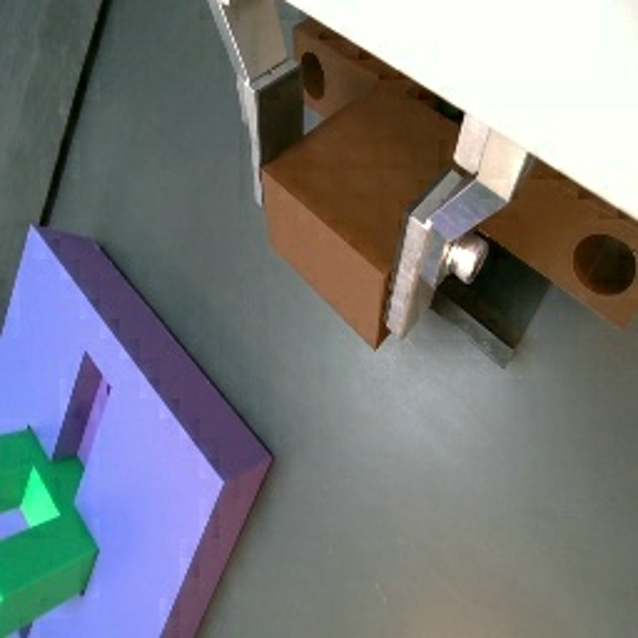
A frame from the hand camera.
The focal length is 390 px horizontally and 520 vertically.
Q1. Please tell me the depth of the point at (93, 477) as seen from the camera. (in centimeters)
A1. 26.3

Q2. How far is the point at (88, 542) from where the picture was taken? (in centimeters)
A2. 25.9

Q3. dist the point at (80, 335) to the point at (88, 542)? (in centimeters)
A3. 10.5

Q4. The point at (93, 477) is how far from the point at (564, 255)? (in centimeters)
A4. 28.8

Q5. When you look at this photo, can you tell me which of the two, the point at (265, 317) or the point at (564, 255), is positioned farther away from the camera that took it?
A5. point at (265, 317)

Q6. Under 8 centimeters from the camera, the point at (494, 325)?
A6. Nope.

